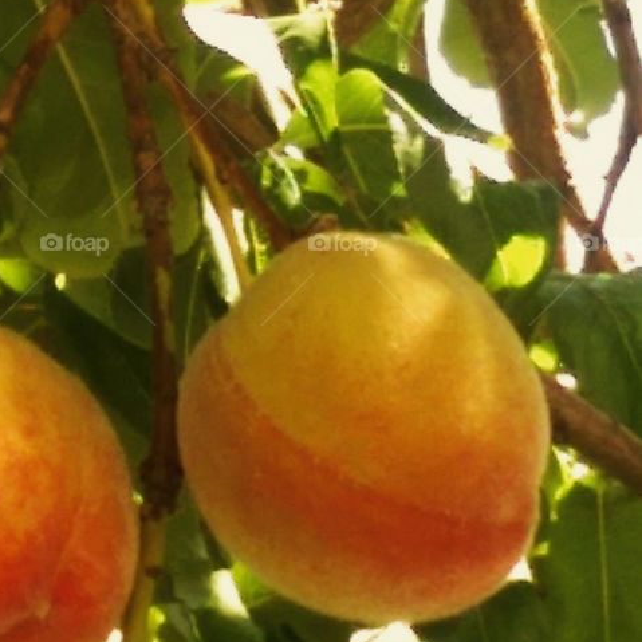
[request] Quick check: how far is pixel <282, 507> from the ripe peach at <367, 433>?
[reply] 22 mm
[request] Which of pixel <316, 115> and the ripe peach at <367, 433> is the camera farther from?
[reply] Pixel <316, 115>
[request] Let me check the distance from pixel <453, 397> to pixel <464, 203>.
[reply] 99 mm
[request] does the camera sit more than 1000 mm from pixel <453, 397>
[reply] No
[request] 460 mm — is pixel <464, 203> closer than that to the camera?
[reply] No
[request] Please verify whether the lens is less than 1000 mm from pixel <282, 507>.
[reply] Yes
